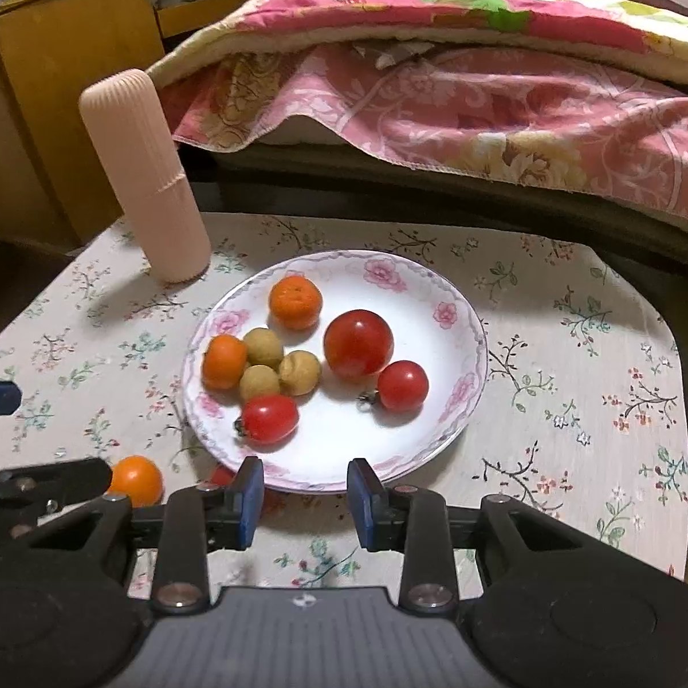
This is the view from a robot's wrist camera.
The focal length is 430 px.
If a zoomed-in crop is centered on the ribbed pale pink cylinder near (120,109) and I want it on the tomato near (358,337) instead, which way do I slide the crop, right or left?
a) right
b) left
a

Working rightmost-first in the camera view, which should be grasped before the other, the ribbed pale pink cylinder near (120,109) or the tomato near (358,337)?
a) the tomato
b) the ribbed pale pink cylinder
a

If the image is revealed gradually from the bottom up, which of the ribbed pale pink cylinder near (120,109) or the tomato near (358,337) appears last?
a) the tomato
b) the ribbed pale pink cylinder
b

